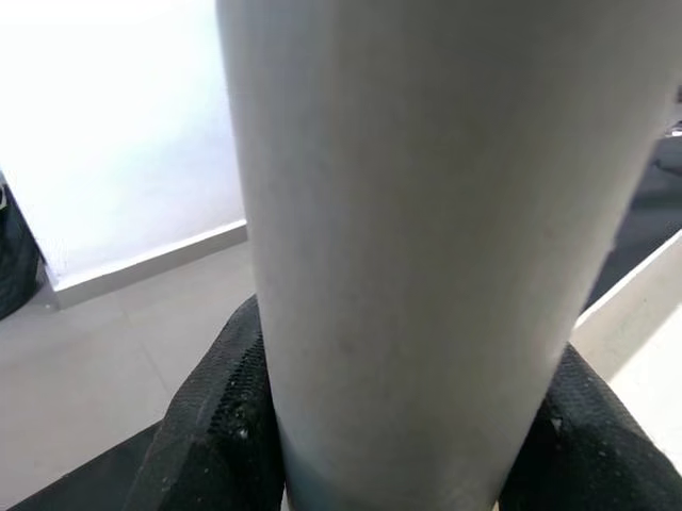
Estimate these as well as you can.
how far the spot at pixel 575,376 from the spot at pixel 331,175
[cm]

Close to 4.7 cm.

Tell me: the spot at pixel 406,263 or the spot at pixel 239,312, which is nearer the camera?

The spot at pixel 406,263, it seems.

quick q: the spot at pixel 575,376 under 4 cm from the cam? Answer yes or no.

No

